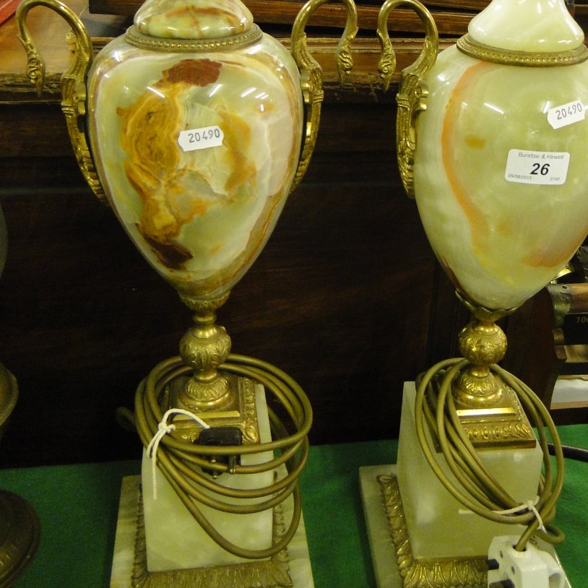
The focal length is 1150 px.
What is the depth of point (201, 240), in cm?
70.6
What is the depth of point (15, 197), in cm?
85.1
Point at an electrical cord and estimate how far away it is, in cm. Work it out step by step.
Pixel: (215, 457)
Edge pixels: (152, 372), (300, 516)
Apparent size = √((300 − 152)² + (516 − 372)²) = 206 px
Real size ≈ 14.0 cm
Depth = focal length × real size ÷ apparent size = 1150 × 14.0 ÷ 206 = 78.2 cm
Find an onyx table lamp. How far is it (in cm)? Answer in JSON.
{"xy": [495, 242], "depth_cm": 72.3}
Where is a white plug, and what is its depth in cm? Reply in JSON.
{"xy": [524, 579], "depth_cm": 75.9}
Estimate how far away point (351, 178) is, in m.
0.890
